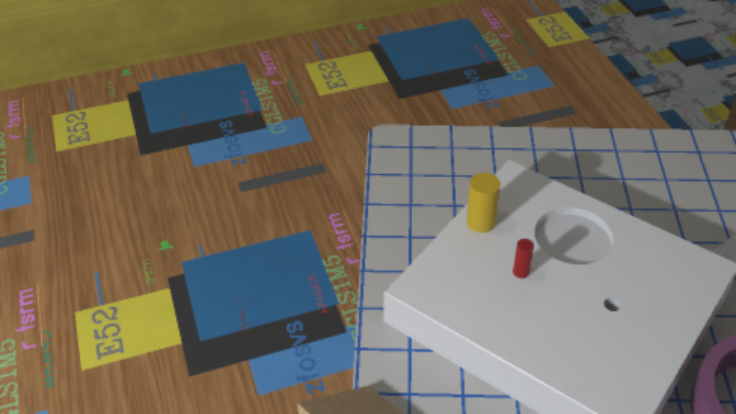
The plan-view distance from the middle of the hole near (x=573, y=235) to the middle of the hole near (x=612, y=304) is 6.4 cm.
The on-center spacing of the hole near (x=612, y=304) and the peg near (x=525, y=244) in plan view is 6.3 cm.
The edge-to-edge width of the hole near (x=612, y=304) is 1.1 cm.
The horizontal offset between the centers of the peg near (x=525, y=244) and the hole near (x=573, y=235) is 5.3 cm.
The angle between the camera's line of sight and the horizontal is 45 degrees.
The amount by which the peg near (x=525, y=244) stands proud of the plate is 2.7 cm.
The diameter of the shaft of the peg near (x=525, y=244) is 1.1 cm.
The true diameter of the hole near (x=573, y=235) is 5.5 cm.
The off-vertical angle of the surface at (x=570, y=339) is 90 degrees.
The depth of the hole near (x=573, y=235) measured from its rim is 0.7 cm.
